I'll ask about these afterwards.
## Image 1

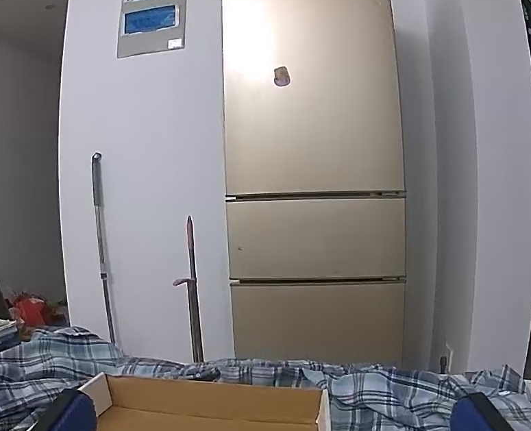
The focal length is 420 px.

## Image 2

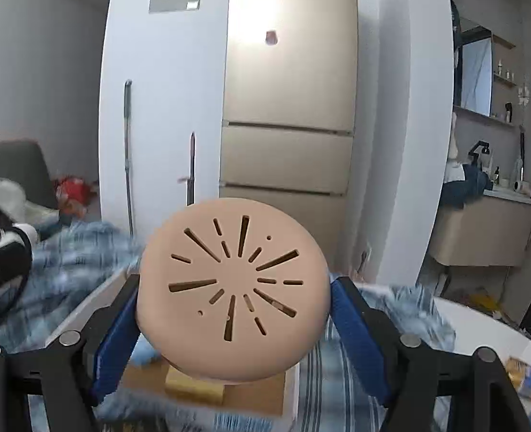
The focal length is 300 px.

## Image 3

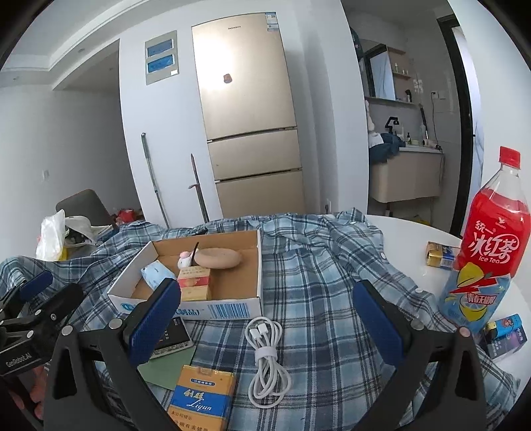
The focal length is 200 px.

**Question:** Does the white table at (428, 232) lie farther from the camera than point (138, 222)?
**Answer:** No.

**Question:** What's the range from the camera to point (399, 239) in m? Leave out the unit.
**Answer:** 0.35

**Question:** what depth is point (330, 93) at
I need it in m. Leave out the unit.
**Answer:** 1.04

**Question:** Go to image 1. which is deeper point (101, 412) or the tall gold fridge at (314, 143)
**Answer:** tall gold fridge at (314, 143)

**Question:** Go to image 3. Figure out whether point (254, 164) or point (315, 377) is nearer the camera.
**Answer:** point (315, 377)

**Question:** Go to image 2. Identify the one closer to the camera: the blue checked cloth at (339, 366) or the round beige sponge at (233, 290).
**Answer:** round beige sponge

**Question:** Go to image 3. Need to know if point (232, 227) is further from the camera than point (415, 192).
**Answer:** No.

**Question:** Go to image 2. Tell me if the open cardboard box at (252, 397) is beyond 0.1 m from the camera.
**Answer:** Yes.

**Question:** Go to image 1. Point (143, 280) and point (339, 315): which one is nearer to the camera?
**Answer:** point (339, 315)

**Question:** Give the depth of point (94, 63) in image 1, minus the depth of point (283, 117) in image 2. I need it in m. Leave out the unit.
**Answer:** 0.72

